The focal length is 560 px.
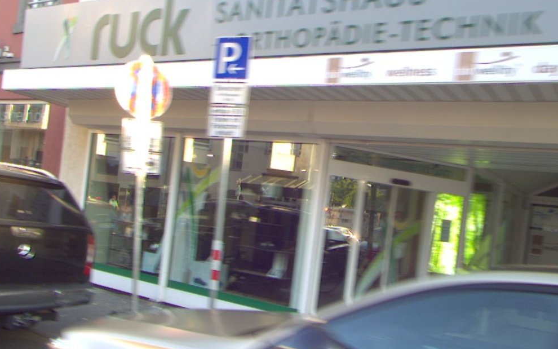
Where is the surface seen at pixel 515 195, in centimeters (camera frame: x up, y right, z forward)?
(-39, 459, 1069)

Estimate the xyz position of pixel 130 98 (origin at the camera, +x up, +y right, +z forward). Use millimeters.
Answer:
(766, -1567, 6040)

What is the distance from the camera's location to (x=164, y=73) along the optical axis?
6701 millimetres

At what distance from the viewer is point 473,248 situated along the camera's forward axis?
36.6 feet

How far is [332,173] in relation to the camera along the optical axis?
711cm

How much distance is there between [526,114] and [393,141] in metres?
1.47

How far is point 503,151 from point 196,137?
4.33 m

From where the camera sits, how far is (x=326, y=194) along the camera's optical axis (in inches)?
279

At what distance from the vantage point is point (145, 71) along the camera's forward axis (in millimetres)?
6164

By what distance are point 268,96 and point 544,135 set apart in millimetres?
3089

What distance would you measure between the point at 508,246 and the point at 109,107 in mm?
7783

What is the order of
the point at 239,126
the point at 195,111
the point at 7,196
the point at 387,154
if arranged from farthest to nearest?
the point at 195,111
the point at 387,154
the point at 239,126
the point at 7,196

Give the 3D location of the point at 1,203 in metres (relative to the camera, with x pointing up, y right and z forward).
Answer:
(-0.25, -2.41, 4.91)

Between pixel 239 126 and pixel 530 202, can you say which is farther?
pixel 530 202

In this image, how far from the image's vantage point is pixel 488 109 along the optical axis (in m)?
5.68

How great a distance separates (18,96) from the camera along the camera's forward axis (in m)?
9.21

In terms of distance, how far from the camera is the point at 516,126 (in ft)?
18.1

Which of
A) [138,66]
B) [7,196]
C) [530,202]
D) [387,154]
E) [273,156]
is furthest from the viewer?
[273,156]

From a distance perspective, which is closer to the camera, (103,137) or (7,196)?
(7,196)

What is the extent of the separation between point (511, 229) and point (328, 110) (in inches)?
239

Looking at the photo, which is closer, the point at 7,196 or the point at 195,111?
the point at 7,196

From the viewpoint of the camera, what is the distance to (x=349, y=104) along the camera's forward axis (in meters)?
6.51

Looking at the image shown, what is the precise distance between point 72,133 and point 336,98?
5529mm
